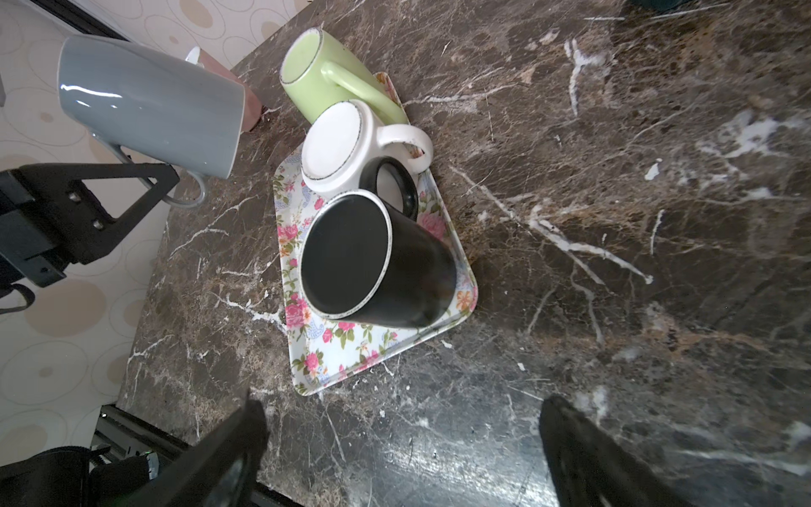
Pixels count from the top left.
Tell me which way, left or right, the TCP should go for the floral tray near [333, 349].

left

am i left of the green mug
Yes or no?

no

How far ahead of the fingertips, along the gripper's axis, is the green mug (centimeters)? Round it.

23 cm

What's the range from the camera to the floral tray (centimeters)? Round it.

29 cm

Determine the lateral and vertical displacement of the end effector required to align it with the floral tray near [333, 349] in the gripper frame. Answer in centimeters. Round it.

7 cm left and 13 cm down

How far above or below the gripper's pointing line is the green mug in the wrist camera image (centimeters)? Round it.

10 cm up

